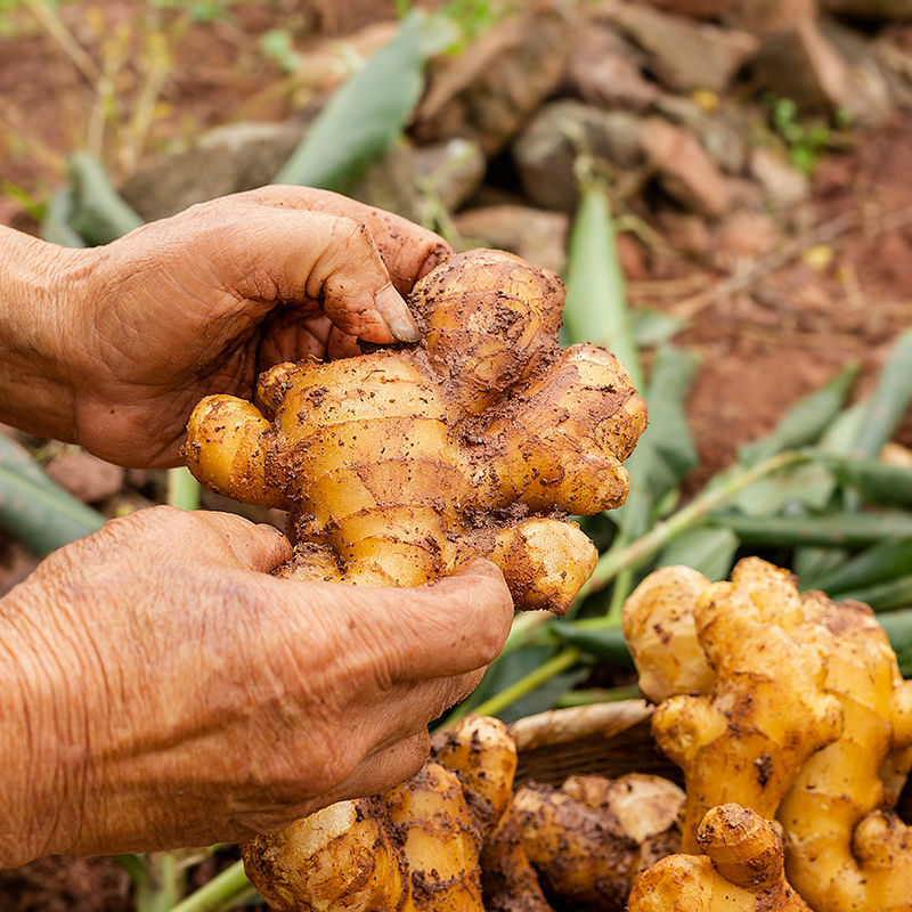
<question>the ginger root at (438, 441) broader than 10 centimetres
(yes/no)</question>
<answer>yes</answer>
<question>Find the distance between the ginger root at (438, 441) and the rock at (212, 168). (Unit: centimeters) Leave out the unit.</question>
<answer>44.6</answer>
